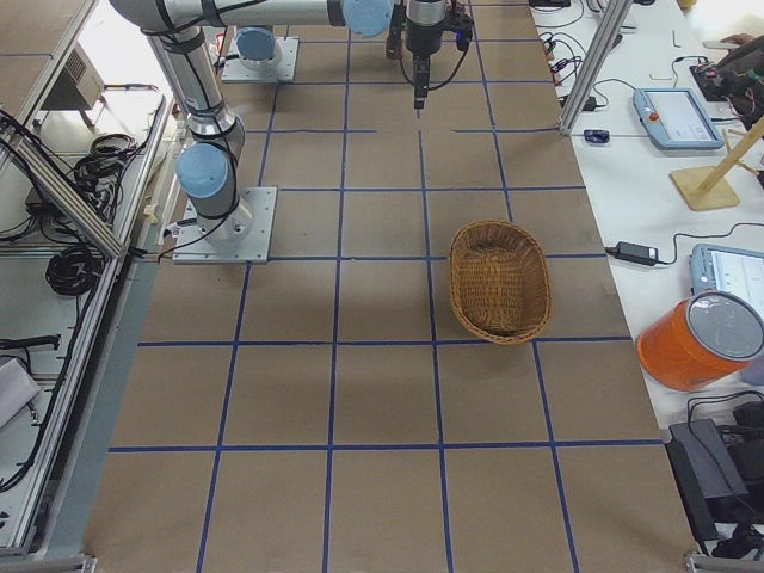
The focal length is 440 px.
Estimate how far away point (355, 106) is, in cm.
148.5
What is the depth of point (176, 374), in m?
1.03
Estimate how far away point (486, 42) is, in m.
1.67
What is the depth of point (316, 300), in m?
1.12
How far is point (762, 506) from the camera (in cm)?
89.7
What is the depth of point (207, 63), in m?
0.94
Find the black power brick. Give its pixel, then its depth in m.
(622, 250), 1.266 m
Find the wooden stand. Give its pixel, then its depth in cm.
(703, 188), 137.0 cm
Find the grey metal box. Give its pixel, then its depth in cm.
(80, 86), 218.5 cm
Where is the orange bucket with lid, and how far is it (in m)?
(703, 339), 0.919 m
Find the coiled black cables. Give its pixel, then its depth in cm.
(74, 271), 198.9 cm
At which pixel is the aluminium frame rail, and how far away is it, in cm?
(610, 25), 110.2 cm
